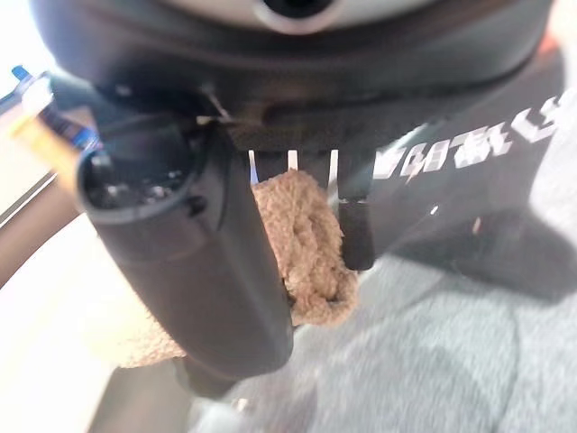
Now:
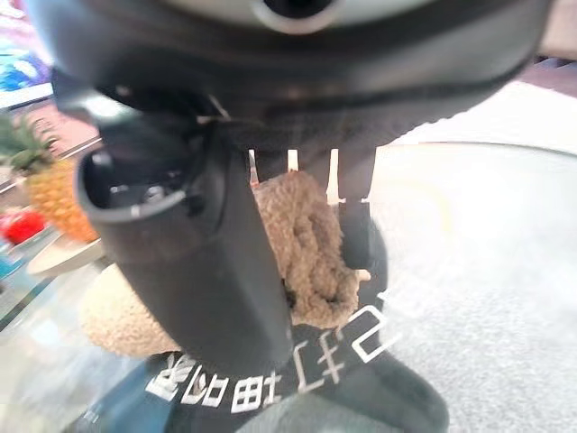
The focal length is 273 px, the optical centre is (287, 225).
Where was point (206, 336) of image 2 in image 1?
on the gripper
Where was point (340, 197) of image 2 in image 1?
moved
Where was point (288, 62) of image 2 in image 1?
on the gripper
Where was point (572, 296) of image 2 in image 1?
out of view
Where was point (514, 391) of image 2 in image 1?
out of view
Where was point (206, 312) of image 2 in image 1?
on the gripper
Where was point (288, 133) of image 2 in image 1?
on the gripper
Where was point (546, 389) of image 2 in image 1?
out of view
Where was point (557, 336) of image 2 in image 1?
out of view
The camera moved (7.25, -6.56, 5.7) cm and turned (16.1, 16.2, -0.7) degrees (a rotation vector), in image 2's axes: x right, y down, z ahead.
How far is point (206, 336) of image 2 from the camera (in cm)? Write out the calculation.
Same point in image 1: it moves with the camera, so can't triangulate
Depth ≈ 7.8 cm
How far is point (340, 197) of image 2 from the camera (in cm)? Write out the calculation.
Same point in image 1: it moved, so can't triangulate
Depth ≈ 11.0 cm
